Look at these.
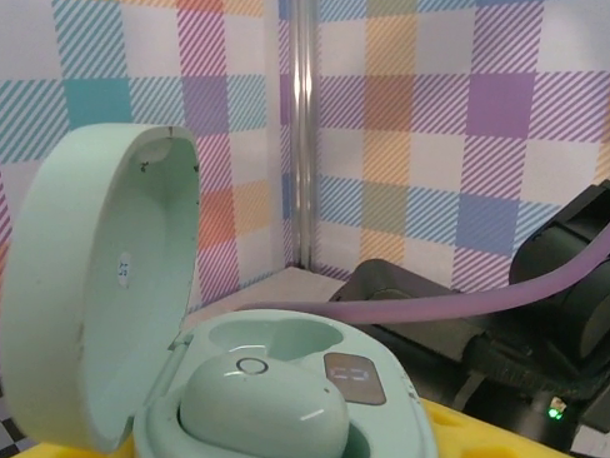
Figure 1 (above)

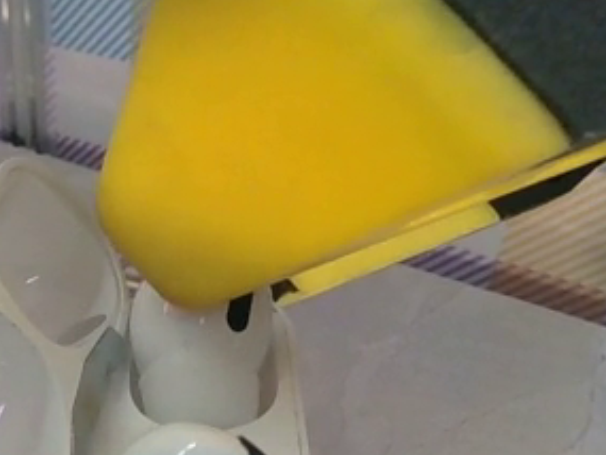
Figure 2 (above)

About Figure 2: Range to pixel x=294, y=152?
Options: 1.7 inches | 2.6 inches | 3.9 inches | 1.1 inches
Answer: 2.6 inches
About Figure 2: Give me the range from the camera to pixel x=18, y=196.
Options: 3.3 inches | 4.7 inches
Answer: 3.3 inches
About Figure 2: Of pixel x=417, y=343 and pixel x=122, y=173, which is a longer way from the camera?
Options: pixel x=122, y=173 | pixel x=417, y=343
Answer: pixel x=417, y=343
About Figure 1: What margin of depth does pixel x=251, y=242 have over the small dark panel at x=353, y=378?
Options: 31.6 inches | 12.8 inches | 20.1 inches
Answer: 31.6 inches
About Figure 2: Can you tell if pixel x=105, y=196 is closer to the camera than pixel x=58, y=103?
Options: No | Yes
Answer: Yes
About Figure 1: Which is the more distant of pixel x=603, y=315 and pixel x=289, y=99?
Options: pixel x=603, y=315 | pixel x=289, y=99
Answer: pixel x=289, y=99
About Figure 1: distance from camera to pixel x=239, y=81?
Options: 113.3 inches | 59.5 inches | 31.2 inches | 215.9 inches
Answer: 31.2 inches
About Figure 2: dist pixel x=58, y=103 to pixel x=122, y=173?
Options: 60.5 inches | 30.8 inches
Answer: 30.8 inches
